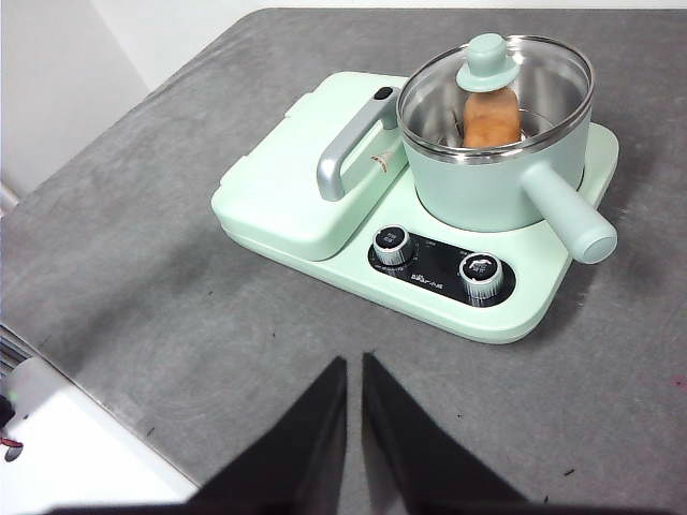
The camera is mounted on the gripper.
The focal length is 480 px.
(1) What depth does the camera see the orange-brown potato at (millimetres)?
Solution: I'd say 394 millimetres.
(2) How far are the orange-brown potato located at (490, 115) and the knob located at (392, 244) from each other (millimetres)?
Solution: Estimated: 132 millimetres.
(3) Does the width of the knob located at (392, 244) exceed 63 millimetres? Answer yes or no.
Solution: no
